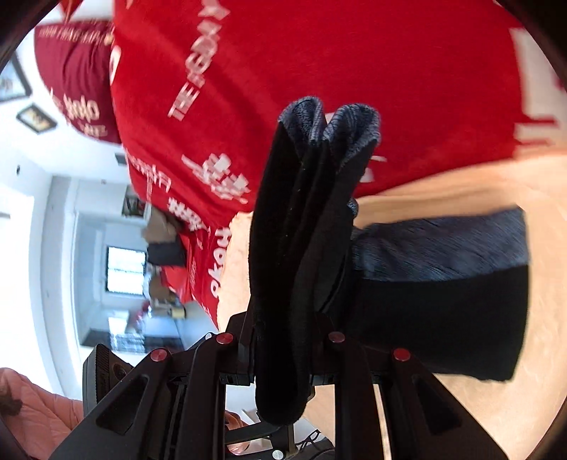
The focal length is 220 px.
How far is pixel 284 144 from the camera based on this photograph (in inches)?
2.77

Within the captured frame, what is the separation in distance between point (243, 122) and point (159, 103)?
21.9 cm

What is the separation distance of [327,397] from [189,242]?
1.322 metres

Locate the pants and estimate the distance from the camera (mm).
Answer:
(305, 230), 72 mm

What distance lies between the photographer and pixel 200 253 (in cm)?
120.3

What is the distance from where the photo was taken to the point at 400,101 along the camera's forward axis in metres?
0.157

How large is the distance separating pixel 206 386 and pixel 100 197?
10.657ft

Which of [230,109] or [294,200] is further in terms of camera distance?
[230,109]

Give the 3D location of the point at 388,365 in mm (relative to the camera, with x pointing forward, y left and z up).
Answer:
(63, -40, -46)

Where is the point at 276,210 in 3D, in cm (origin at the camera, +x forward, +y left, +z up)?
(7.3, 0.1, 1.0)

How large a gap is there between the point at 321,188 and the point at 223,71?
1.025 ft

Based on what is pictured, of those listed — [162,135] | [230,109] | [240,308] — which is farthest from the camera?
[240,308]

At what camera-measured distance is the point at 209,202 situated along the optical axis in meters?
0.741

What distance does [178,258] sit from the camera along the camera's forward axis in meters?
1.471

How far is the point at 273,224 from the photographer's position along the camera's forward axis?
74 mm

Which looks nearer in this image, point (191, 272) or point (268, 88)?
point (268, 88)

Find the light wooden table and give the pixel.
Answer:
[478,188]

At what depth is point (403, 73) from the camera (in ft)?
0.427

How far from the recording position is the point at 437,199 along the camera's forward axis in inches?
9.20
